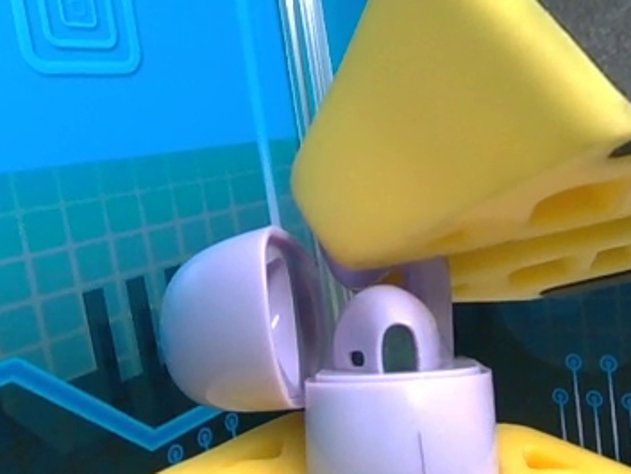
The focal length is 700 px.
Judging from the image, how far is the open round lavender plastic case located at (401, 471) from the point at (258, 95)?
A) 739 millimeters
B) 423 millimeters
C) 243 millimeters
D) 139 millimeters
A)
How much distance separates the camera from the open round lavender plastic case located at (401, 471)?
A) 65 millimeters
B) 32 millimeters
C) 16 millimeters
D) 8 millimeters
A)
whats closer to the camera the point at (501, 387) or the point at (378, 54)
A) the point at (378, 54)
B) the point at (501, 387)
A)
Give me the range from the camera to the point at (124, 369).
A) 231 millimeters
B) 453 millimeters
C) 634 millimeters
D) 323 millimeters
C)
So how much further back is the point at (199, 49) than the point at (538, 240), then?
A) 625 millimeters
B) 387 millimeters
A)
